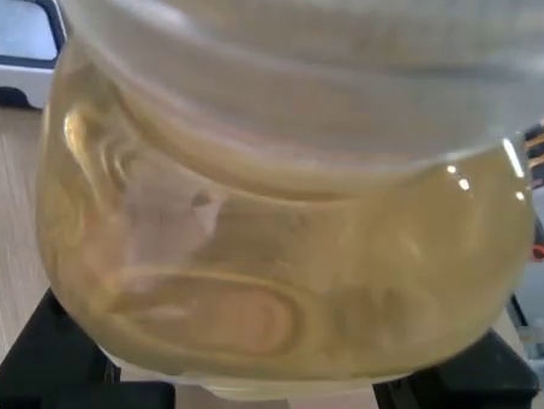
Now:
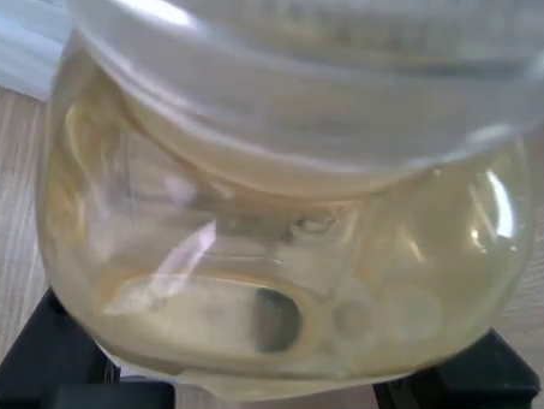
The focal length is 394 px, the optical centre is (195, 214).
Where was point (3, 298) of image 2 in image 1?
out of view
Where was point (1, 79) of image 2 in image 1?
out of view
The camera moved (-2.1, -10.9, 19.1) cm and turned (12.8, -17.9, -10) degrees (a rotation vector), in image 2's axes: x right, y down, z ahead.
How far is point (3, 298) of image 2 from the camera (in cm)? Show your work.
Same point in image 1: out of view, so can't triangulate
Depth ≈ 19.3 cm
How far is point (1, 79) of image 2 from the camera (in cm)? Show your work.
Same point in image 1: out of view, so can't triangulate
Depth ≈ 23.3 cm
